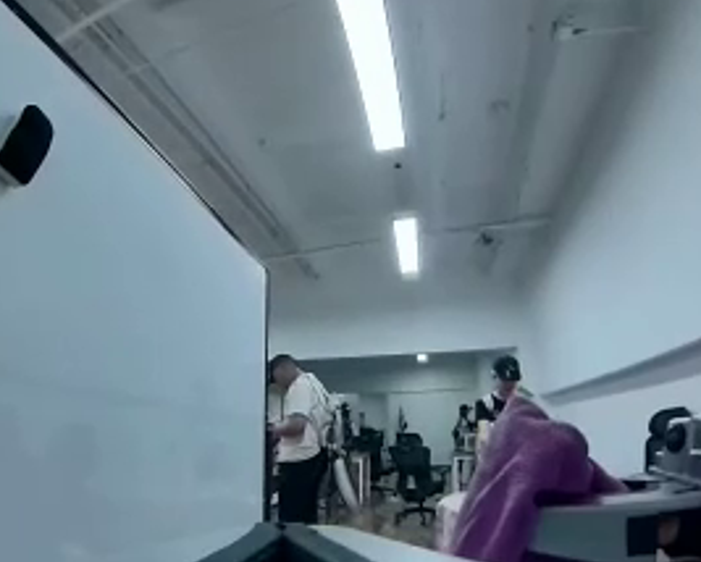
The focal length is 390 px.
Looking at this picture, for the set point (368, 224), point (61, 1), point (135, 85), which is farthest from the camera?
point (368, 224)

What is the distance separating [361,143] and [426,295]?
243.8cm

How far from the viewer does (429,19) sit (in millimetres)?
2228

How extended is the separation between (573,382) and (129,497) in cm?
435.1

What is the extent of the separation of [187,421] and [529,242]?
4.644 m

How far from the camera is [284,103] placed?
2.863 meters

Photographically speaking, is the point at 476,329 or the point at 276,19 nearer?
the point at 276,19

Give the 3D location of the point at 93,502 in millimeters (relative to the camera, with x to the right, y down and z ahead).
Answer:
(-384, 336, 463)

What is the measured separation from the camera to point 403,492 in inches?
170.65

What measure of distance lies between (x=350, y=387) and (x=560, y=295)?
9.137 feet

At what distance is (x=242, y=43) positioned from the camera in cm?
234.0

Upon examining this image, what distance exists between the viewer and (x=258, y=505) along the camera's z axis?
108.3cm

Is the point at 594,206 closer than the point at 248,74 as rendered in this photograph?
No

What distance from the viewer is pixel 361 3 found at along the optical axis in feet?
5.212

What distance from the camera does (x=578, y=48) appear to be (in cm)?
234.7

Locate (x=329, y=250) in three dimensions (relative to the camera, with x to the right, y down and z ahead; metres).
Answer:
(-0.269, -0.399, 5.218)

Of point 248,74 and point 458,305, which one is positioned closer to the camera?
point 248,74

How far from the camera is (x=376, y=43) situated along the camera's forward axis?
1.780 m

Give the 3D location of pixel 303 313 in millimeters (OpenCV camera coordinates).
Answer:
(-609, 424, 5133)

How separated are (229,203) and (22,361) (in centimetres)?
376.9

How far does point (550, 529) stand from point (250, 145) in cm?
347.6

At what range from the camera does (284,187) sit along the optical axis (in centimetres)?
385.2

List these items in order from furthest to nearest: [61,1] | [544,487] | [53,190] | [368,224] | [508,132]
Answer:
[368,224] > [508,132] > [61,1] > [53,190] > [544,487]
